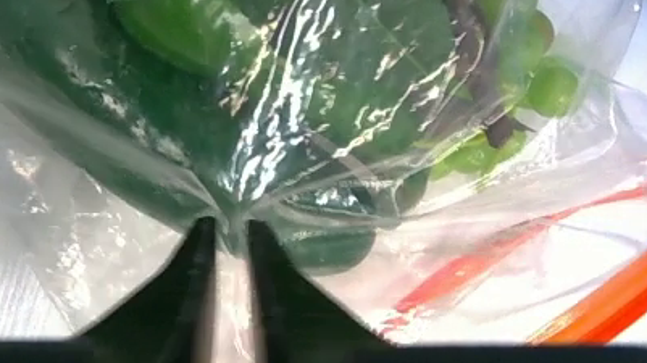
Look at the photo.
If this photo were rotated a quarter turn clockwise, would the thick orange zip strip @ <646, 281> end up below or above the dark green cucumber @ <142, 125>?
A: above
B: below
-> B
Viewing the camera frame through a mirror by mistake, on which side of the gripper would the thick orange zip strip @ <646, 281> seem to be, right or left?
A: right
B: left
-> B
